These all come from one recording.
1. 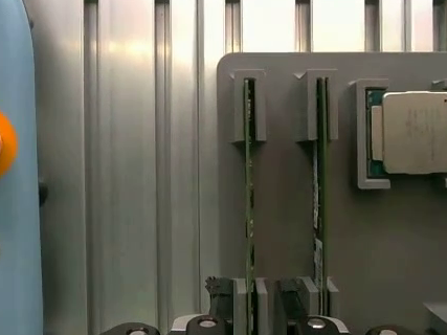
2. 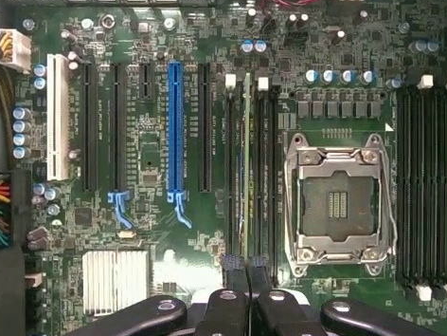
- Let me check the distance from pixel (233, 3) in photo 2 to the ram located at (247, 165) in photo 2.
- approximately 11.8 centimetres
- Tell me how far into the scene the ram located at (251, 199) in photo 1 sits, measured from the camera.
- approximately 21.4 centimetres
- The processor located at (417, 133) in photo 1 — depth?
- approximately 21.1 centimetres
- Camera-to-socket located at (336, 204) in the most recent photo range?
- approximately 27.0 centimetres
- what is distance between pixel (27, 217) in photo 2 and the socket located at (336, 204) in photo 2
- approximately 21.9 centimetres
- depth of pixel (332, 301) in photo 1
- approximately 20.4 centimetres
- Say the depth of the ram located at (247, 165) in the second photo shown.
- approximately 26.5 centimetres
